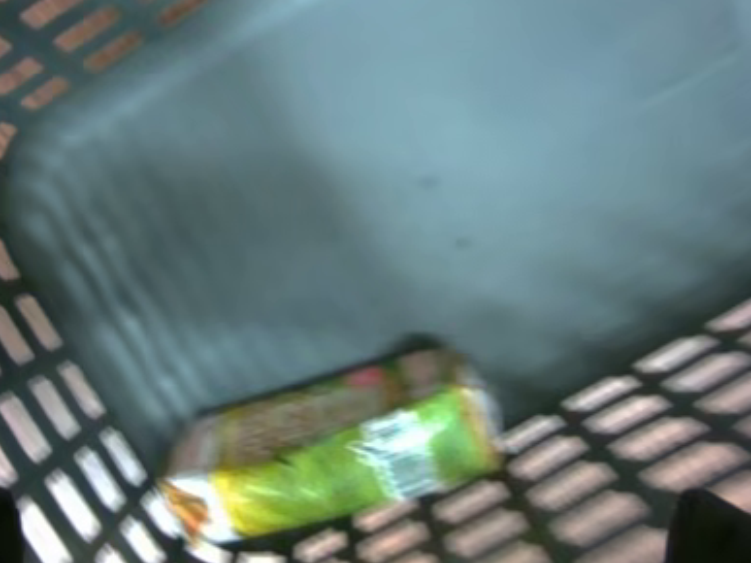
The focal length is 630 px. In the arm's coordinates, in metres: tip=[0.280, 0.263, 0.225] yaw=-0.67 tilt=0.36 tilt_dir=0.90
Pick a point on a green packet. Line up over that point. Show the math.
Green packet: at (247, 490)
Going straight down, the gripper lands at: (332, 332)
Gap right in the image ≈ -0.034 m
Gap up in the image ≈ -0.056 m
Image right, in the arm's axes = (cos(yaw), sin(yaw)) = (cos(-0.67), sin(-0.67)) = (0.784, -0.621)
Image up, in the arm's axes = (-sin(yaw), cos(yaw)) = (0.621, 0.784)
Move = gap right × image right + gap up × image up = -0.034 × (0.784, -0.621) + (-0.056) × (0.621, 0.784) = (-0.061, -0.023) m
Goal = tip + move = (0.280, 0.263) + (-0.061, -0.023) = (0.219, 0.240) m
Distance to move = √((-0.061)² + (-0.023)²) = 0.065 m
Lined up to begin with (within 0.02 m)? 0.065 ≥ 0.02, so no
